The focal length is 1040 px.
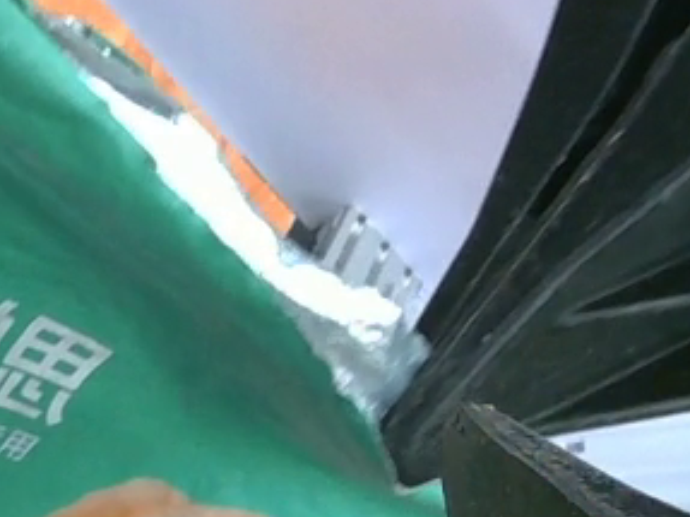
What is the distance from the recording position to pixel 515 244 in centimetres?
18.1

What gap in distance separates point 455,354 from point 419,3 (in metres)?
0.581

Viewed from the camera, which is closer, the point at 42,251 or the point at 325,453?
the point at 42,251

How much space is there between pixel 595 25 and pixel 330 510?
0.103 metres

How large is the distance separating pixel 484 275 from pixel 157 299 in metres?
0.056

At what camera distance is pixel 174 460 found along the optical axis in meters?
0.194

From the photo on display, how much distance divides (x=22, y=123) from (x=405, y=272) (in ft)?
2.433

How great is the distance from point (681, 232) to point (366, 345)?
0.060m

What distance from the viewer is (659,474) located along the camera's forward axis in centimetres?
49.8

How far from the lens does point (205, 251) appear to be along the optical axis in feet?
0.466

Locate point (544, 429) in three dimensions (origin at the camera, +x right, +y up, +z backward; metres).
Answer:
(0.034, -0.030, -0.189)

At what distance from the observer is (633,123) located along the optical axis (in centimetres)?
17.7

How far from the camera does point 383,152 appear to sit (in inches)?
31.61

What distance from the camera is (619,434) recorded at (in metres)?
0.504

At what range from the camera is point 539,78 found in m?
0.188

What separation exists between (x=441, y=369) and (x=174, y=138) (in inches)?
2.55

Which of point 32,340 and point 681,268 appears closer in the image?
point 32,340

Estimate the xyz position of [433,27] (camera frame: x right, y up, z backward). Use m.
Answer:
(0.056, 0.155, -0.731)

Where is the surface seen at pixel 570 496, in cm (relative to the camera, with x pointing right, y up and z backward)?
(2.3, -2.5, -11.2)

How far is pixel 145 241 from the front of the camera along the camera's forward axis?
144mm
